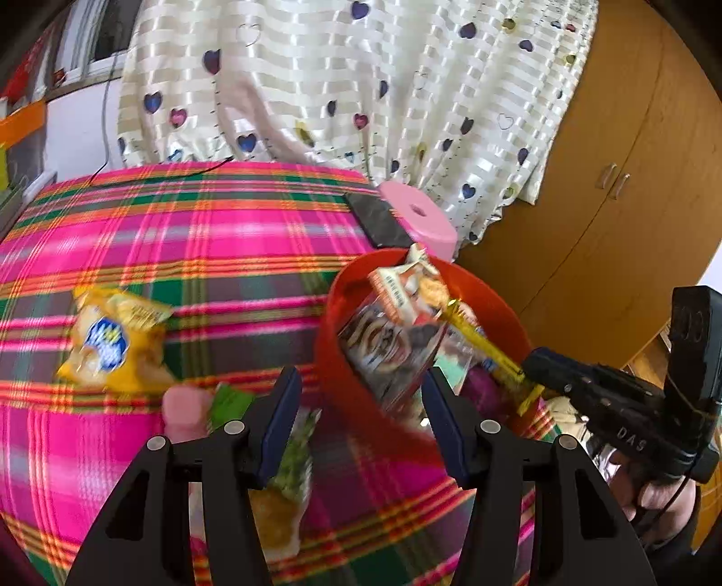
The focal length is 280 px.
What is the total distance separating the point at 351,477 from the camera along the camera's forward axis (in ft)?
0.555

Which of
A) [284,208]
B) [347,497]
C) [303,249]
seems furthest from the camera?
[284,208]

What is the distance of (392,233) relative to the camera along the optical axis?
1.347 feet

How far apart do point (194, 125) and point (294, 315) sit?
1.802 feet

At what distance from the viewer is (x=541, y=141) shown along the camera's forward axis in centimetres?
65.3

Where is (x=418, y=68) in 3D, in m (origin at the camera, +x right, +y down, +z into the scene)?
(0.145, -0.572, 0.485)

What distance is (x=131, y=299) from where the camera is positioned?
0.168m

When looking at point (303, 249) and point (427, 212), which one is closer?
point (303, 249)

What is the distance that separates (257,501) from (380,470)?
93mm

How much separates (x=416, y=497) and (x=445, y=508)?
0.091ft

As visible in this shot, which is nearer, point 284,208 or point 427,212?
point 284,208

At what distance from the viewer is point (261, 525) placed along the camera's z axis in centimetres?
11.4

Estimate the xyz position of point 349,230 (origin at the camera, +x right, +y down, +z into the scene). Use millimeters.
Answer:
(-14, -105, 395)

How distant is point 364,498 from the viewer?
0.524 feet

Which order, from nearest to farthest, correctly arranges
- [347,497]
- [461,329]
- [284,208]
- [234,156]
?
[347,497], [461,329], [284,208], [234,156]

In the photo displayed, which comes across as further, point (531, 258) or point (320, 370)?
point (531, 258)

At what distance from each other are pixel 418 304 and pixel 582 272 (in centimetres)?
79.1

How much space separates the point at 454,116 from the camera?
0.599m

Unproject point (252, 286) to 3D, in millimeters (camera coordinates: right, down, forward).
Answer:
(-107, -17, 264)

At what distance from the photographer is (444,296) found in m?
0.253

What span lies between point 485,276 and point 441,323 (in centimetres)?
95.9

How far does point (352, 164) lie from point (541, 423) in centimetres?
71.1

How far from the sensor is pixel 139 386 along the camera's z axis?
0.438 feet
